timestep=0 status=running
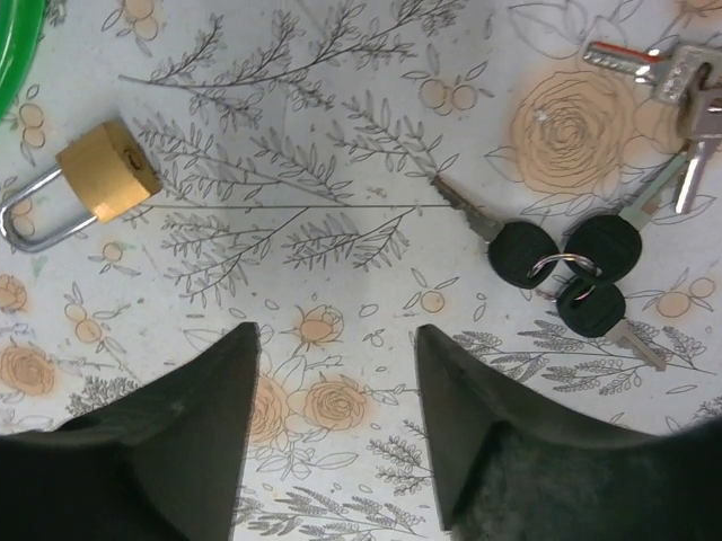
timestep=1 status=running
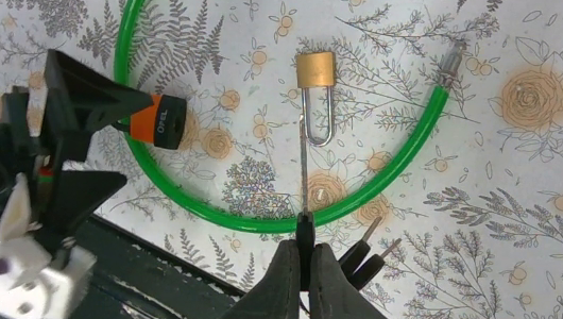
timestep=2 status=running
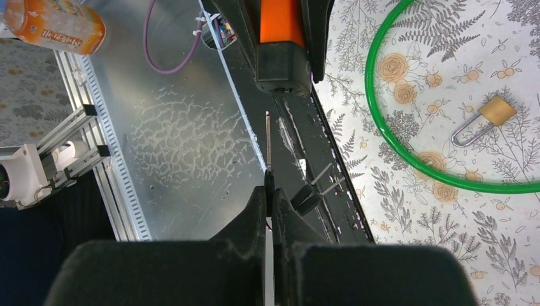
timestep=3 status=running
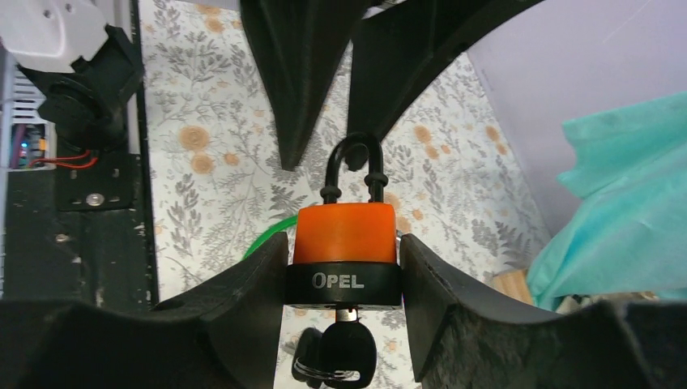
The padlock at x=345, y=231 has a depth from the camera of 14.0 cm.
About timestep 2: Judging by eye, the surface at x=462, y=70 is 35.6 cm from the camera.
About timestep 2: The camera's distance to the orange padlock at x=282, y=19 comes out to 11.3 cm.
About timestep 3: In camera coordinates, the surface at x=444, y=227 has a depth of 59.8 cm.
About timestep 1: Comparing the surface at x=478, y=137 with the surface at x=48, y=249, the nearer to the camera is the surface at x=48, y=249.
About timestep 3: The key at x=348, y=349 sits 12.8 cm from the camera.
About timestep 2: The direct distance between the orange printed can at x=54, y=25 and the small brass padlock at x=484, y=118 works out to 75.2 cm.
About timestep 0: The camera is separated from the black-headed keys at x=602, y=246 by 17.2 cm.
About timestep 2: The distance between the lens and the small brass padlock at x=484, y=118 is 35.1 cm.
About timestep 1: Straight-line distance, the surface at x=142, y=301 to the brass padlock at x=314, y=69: 27.9 cm.
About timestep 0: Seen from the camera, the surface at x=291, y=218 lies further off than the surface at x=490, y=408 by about 10.1 cm.
